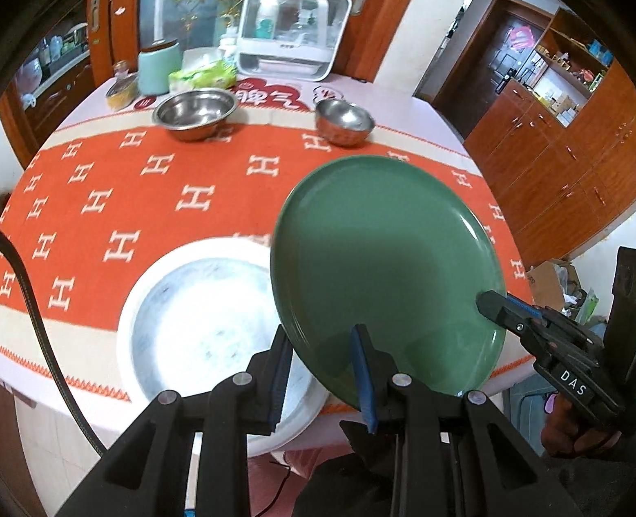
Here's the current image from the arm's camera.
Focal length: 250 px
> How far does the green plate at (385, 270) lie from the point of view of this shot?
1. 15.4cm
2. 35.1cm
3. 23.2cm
1
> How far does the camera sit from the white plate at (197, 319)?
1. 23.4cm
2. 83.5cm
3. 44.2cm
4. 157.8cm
1
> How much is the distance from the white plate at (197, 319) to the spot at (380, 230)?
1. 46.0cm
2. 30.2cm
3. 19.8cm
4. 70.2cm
3
